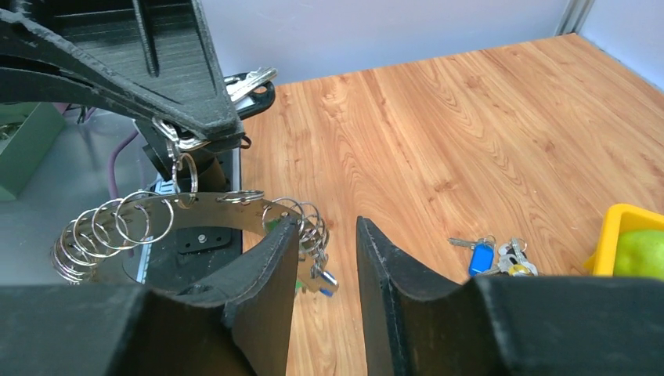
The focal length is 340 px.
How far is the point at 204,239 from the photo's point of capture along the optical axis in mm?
428

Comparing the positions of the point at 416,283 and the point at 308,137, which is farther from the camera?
the point at 308,137

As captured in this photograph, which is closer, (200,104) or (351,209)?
(200,104)

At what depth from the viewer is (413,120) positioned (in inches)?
22.02

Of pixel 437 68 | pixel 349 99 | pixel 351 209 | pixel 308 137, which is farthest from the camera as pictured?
pixel 437 68

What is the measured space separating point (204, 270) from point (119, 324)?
40.9cm

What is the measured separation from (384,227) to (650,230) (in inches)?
10.50

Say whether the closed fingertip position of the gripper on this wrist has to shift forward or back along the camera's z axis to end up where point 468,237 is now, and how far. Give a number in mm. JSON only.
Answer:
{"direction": "forward", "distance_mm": 263}

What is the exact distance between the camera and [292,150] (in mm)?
538

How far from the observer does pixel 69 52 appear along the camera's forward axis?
0.390 feet

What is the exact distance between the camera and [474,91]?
594 millimetres

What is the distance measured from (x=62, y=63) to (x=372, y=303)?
0.140 metres

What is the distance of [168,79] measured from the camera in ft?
0.405

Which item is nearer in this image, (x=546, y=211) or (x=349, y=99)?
(x=546, y=211)

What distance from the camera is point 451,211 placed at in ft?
1.436

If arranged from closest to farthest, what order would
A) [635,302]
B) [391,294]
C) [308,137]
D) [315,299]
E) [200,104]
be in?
[635,302]
[391,294]
[200,104]
[315,299]
[308,137]

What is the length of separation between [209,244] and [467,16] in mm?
647

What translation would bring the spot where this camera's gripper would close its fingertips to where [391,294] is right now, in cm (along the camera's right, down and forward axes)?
(1.9, 0.4, -8.1)

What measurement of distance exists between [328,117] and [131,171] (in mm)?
331

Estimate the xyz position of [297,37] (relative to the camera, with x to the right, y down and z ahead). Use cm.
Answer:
(-6.0, -28.4, 64.2)

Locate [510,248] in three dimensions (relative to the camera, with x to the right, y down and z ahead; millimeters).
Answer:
(214, 73, 392)

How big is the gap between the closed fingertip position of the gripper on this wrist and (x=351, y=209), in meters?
0.307

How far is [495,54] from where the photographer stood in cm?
66.4

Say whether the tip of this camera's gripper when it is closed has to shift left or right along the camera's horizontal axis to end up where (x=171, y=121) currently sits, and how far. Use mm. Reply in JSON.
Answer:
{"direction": "left", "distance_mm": 53}

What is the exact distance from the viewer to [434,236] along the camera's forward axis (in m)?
0.416

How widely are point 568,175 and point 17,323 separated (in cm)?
56.1

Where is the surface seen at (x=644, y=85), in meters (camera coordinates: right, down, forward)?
(0.535, -0.170, 0.565)
